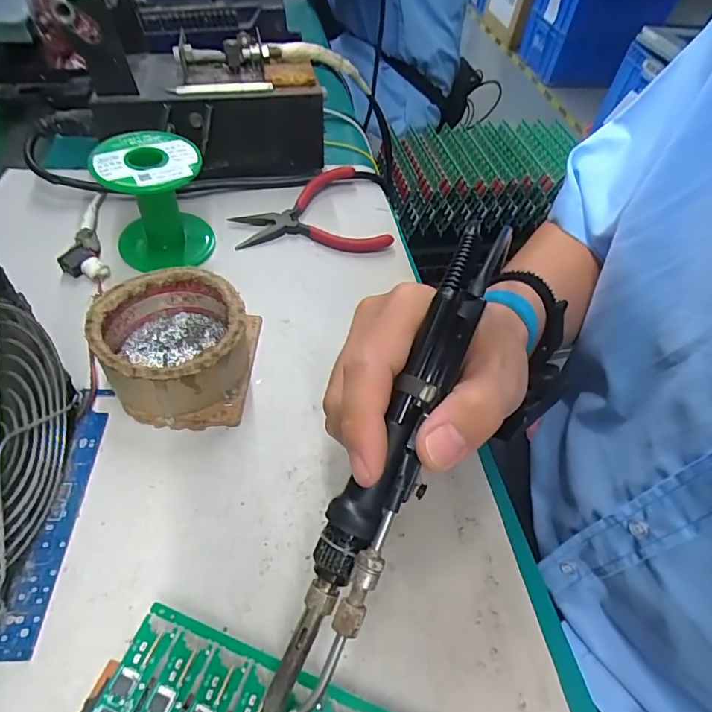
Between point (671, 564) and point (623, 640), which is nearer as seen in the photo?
point (671, 564)

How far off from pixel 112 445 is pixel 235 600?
10.9cm

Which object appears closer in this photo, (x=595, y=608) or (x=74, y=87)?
(x=595, y=608)

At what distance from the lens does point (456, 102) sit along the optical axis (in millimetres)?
1080

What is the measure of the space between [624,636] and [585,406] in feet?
0.564

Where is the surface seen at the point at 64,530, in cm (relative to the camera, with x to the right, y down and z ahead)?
(-14.4, 8.6, 23.5)

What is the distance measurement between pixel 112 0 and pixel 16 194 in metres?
0.177

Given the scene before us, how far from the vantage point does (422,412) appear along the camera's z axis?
18.9 cm

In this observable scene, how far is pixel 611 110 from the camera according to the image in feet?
6.662

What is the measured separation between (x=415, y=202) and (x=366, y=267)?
0.434 metres

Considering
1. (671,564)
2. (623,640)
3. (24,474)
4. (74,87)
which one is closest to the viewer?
(24,474)

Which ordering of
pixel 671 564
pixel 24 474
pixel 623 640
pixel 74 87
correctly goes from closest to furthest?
pixel 24 474, pixel 671 564, pixel 623 640, pixel 74 87

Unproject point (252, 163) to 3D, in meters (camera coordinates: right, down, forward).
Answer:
(-0.091, -0.168, 0.415)

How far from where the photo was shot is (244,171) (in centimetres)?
41.7

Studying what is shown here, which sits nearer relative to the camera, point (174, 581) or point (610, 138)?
point (174, 581)

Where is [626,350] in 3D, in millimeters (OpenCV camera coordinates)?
(184, -4, 323)

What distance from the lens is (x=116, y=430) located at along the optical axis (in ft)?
0.890

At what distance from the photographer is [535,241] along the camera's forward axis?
0.381m

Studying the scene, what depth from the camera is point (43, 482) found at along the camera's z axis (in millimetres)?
229

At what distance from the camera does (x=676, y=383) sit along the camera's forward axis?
0.938 ft

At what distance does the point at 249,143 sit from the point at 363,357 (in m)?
0.295

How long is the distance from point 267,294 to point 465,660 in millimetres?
252

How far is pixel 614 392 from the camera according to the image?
339 mm
